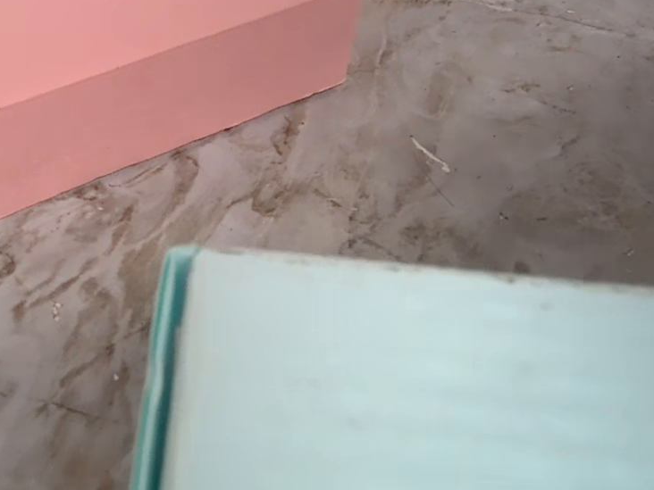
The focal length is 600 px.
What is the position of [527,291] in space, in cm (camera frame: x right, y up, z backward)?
(2.6, -0.6, -9.4)

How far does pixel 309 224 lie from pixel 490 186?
0.223 feet

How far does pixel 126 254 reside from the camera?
18.7 centimetres

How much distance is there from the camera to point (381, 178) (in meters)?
0.229

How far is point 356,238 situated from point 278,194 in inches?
1.18

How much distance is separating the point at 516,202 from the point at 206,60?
11.7 centimetres

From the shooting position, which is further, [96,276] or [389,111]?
[389,111]

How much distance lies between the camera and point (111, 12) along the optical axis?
0.623ft

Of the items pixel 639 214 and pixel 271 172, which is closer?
pixel 271 172

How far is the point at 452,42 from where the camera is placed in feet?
0.931

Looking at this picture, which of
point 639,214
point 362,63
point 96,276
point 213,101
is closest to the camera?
point 96,276

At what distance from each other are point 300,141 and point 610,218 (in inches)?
4.18

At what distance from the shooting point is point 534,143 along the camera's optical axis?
10.01 inches

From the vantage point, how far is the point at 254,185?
21.4 centimetres

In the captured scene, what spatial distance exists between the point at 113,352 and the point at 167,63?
0.088 meters

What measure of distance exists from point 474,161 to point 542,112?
0.042m

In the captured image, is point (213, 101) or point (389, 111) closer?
point (213, 101)

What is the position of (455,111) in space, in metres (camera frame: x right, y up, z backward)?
(0.046, 0.049, -0.257)

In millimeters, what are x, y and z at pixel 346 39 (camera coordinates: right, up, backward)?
(5, 73, -237)

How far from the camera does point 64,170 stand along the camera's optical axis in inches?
7.36

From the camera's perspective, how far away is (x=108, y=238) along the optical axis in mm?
188

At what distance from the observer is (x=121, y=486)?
0.148 meters

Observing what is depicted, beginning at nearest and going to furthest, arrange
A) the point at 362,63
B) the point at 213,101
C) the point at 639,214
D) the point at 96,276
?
1. the point at 96,276
2. the point at 213,101
3. the point at 639,214
4. the point at 362,63
